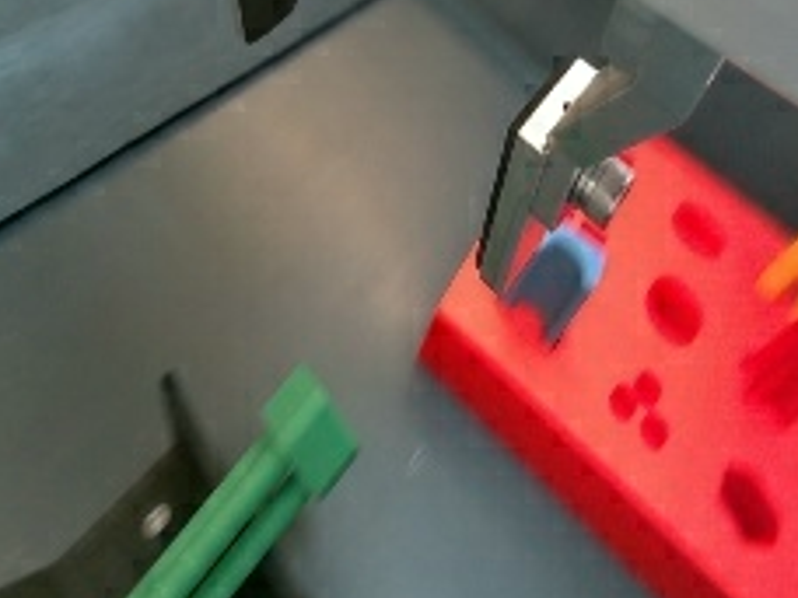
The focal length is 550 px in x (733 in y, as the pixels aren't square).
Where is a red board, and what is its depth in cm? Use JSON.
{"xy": [652, 417], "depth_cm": 32.6}
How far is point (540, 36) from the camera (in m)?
0.526
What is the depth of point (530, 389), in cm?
31.8
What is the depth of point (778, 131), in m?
0.425
